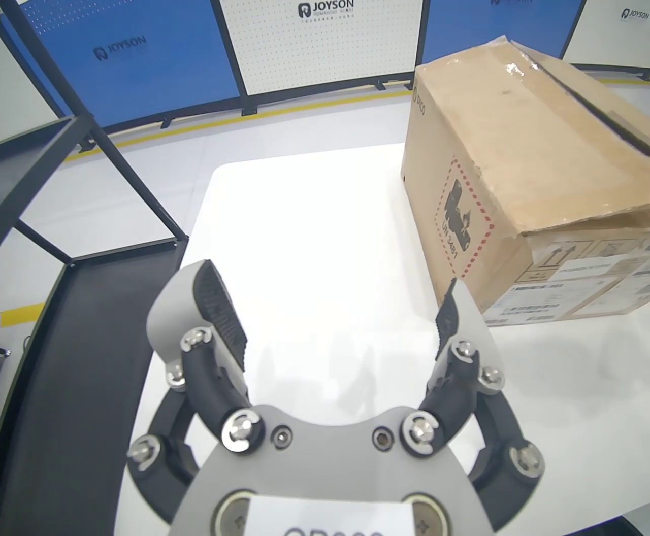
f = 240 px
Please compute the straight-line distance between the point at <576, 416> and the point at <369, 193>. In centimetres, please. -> roughly 39 centimetres
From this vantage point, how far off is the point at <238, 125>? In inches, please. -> roughly 72 inches
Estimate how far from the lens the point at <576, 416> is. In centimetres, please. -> roughly 21 centimetres
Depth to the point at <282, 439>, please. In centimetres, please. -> roughly 6 centimetres
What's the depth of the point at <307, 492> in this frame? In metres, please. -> roughly 0.05 metres
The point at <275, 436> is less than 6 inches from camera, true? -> yes
